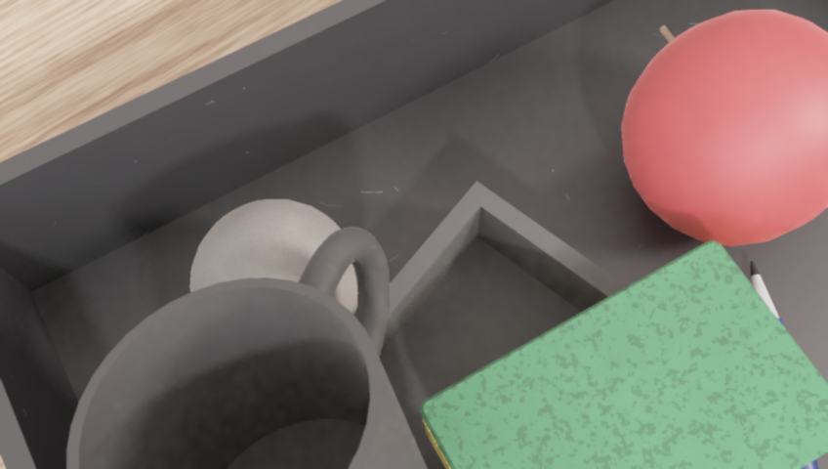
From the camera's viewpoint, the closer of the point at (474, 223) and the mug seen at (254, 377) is the mug seen at (254, 377).
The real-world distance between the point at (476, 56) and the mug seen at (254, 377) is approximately 165 millimeters.
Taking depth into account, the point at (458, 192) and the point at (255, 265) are 99 millimeters apart.
